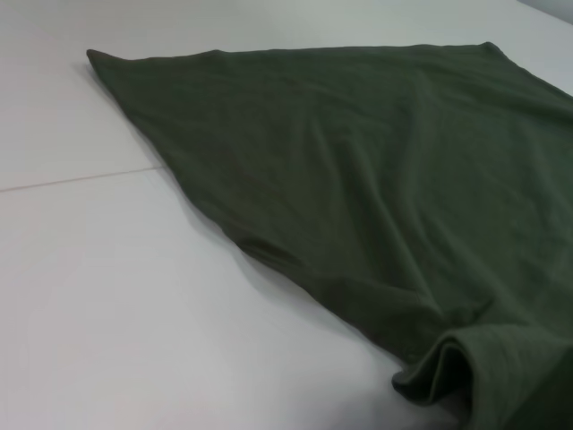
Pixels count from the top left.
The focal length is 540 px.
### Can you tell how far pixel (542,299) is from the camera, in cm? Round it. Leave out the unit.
33

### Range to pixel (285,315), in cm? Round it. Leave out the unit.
29

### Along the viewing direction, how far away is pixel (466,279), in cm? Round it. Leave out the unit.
33

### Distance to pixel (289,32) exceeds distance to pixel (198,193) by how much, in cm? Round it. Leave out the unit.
30

